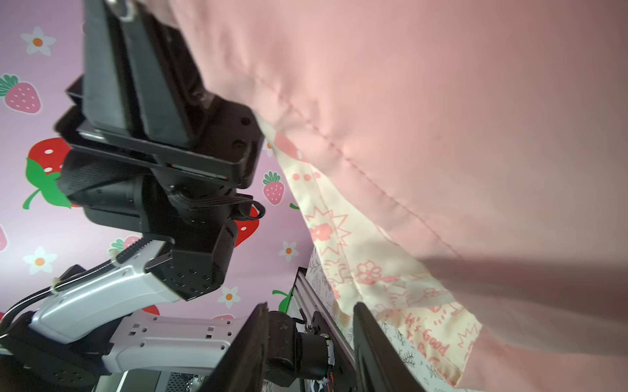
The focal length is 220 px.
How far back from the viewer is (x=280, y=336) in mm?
356

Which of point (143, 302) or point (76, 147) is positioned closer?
point (76, 147)

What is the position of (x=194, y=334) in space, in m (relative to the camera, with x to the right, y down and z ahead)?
(-0.171, 0.199, 0.326)

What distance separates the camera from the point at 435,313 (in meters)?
0.24

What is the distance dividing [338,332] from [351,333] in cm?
4.1

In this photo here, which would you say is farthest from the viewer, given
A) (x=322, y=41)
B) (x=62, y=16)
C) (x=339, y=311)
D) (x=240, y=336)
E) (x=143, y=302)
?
(x=62, y=16)

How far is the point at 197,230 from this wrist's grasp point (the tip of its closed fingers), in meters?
0.15

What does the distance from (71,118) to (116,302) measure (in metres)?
0.19

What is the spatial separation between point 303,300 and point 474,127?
62.3cm

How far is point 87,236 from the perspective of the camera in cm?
55.7

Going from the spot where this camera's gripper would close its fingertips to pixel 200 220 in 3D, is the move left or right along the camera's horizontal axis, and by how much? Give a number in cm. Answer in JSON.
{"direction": "left", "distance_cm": 9.6}

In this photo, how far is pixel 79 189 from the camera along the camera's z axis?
0.17 m

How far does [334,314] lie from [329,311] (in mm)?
21

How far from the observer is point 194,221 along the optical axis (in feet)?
0.63

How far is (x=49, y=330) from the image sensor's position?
24.4 centimetres

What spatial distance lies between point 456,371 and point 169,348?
351mm

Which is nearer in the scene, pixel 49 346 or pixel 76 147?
pixel 76 147

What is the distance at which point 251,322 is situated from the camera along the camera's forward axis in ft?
0.25

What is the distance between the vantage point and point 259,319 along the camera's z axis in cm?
7.8

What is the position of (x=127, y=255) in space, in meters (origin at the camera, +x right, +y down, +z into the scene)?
(-0.176, 0.058, 0.213)

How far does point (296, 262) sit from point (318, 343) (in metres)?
0.33

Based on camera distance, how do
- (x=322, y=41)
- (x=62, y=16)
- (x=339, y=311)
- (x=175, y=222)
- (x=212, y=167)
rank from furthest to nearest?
(x=62, y=16) → (x=339, y=311) → (x=175, y=222) → (x=212, y=167) → (x=322, y=41)

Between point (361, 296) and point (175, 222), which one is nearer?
point (361, 296)

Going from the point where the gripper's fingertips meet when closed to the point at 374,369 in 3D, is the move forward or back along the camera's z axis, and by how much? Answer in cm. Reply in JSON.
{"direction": "back", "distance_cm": 3.0}

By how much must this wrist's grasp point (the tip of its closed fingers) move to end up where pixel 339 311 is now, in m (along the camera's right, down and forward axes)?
(0.056, 0.165, 0.327)

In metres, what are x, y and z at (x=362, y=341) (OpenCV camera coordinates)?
(0.017, 0.046, 0.072)

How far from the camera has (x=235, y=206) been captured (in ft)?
0.69
